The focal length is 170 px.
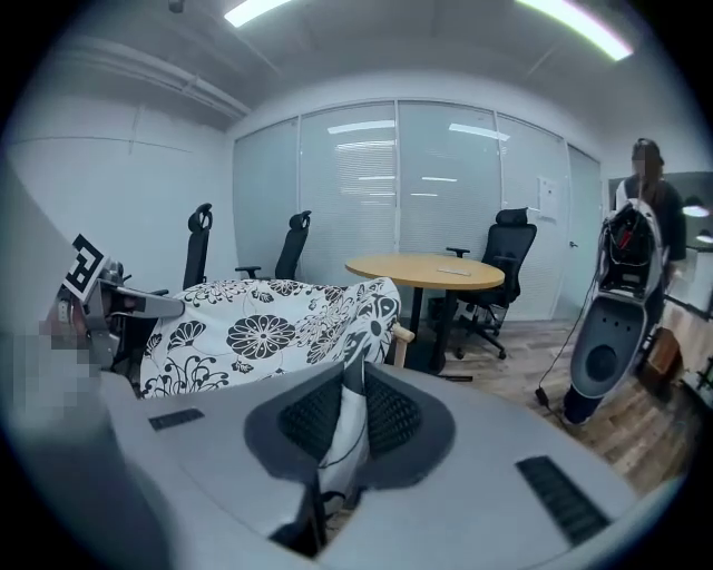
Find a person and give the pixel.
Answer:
(645, 184)

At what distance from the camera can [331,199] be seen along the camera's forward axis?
1.648m

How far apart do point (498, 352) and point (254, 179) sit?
324.3cm

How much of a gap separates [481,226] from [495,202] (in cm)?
29.2

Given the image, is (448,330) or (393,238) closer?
(448,330)

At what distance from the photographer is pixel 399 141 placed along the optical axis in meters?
1.327

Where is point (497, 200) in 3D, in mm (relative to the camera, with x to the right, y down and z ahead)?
(1369, -802, 1258)

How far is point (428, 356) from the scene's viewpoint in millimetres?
1182

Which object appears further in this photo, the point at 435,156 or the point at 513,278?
the point at 435,156

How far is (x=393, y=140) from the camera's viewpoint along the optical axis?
1.338 meters

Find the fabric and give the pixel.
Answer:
[267, 324]

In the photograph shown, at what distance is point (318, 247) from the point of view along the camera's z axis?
1.833 metres

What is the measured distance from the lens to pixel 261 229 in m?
1.945

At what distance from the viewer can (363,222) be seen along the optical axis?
1.638 metres

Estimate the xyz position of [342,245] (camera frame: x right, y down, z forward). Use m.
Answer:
(-0.158, -0.400, 1.759)

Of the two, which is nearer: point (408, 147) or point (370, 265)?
point (370, 265)

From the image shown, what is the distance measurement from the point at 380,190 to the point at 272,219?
4.357 feet

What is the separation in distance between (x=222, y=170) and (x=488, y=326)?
3750 mm

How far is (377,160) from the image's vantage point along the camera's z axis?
143.5 centimetres
